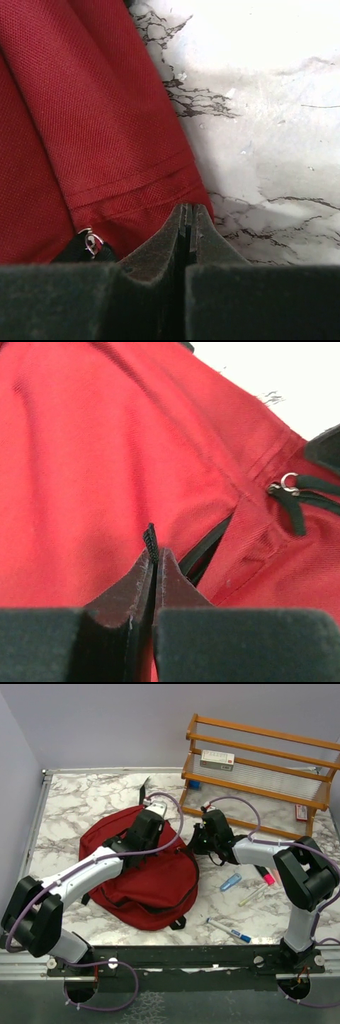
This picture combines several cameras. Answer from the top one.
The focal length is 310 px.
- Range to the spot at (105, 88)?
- The spot at (105, 88) sits about 14.7 centimetres away.
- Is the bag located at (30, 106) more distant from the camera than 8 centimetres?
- yes
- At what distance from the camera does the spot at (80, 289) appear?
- Maybe 3.3 centimetres.
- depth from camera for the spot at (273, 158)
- About 14.7 centimetres from the camera.
